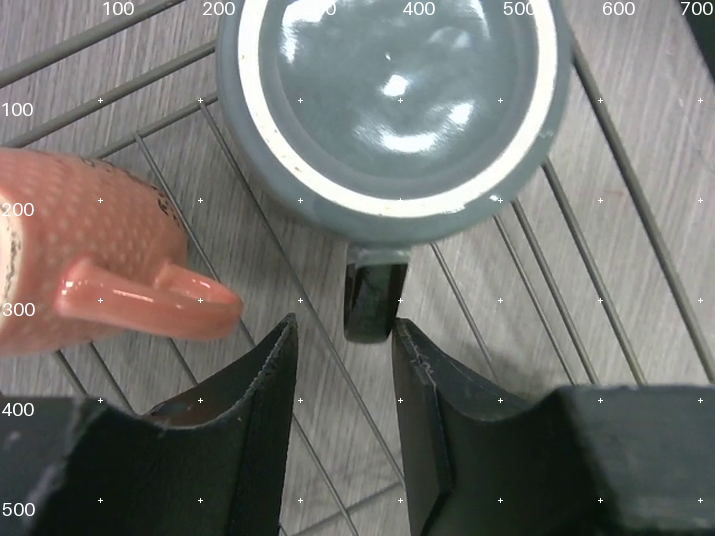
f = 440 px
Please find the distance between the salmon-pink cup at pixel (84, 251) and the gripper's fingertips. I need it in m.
0.080m.

